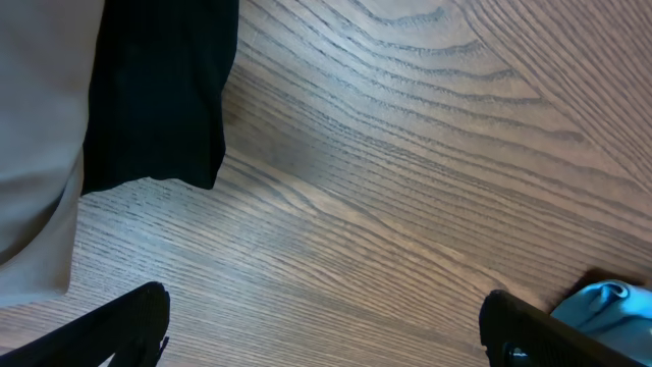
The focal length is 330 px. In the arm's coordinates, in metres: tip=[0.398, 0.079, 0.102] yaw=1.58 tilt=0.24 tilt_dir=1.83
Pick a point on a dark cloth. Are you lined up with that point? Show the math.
Dark cloth: at (166, 39)
Spot straight below the gripper: (282, 170)
Offset right in the image ≈ -0.039 m
Offset up in the image ≈ 0.069 m
Image right, in the arm's axes = (cos(yaw), sin(yaw)) = (cos(1.58), sin(1.58)) = (-0.009, 1.000)
Image up, in the arm's axes = (-sin(yaw), cos(yaw)) = (-1.000, -0.009)
Move = offset right × image right + offset up × image up = -0.039 × (-0.009, 1.000) + 0.069 × (-1.000, -0.009) = (-0.069, -0.040) m
Goal = tip + move = (0.398, 0.079) + (-0.069, -0.040) = (0.329, 0.039) m
Length of the move = √((-0.069)² + (-0.040)²) = 0.080 m
Lined up (within 0.02 m)? 0.080 ≥ 0.02, so no
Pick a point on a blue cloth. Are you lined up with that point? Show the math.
Blue cloth: at (607, 310)
Spot straight below the gripper: (282, 170)
Offset right in the image ≈ 0.272 m
Offset up in the image ≈ -0.141 m
Image right, in the arm's axes = (cos(yaw), sin(yaw)) = (cos(1.58), sin(1.58)) = (-0.009, 1.000)
Image up, in the arm's axes = (-sin(yaw), cos(yaw)) = (-1.000, -0.009)
Move = offset right × image right + offset up × image up = 0.272 × (-0.009, 1.000) + (-0.141) × (-1.000, -0.009) = (0.139, 0.273) m
Goal = tip + move = (0.398, 0.079) + (0.139, 0.273) = (0.537, 0.352) m
Length of the move = √(0.139² + 0.273²) = 0.306 m
Lined up (within 0.02 m)? 0.306 ≥ 0.02, so no
